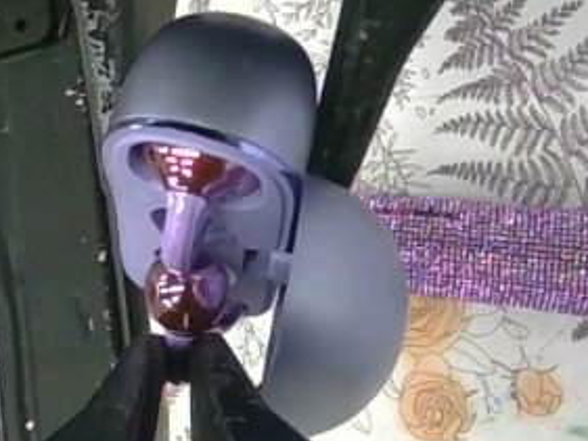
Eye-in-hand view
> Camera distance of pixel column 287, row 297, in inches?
4.4 in
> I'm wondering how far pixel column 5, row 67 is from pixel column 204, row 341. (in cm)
33.3 cm
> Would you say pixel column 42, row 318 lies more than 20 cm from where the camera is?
yes
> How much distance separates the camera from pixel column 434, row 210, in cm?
34.8 cm
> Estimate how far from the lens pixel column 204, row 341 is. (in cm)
13.1 cm
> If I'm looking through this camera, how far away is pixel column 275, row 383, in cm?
11.7 cm
